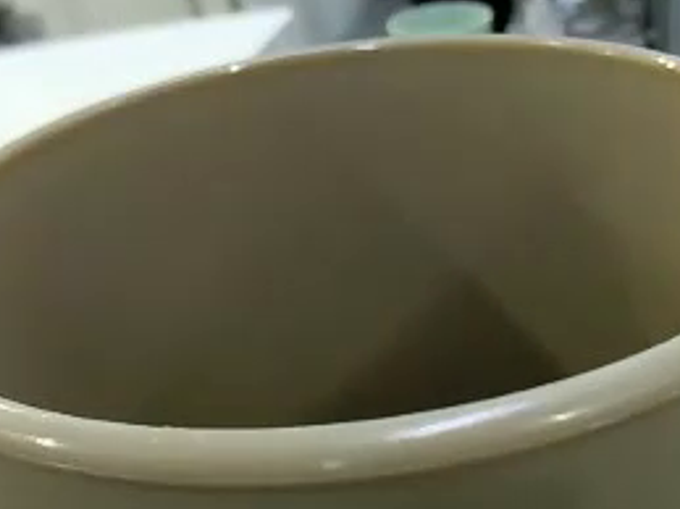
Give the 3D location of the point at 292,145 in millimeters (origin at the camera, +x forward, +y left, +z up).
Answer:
(120, 6, 14)

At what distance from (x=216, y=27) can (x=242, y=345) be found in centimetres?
144.5

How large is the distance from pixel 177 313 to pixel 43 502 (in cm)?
6.1

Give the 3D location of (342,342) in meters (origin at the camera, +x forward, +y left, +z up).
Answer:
(0.131, 0.000, -0.012)

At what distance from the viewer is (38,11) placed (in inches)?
162.58

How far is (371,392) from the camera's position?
13.4cm

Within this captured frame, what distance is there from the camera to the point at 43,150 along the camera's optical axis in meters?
0.102

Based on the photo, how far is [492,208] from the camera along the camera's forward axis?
12.2 centimetres

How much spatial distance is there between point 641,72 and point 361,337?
53mm

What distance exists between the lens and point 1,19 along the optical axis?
176.94 inches

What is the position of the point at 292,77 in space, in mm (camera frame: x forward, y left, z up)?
(118, 6, 22)

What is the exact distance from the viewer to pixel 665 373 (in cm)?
5.6

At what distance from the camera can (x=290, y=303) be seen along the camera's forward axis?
0.417 ft

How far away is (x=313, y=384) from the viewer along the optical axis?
5.20 inches

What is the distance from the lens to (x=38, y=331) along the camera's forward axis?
0.103 meters
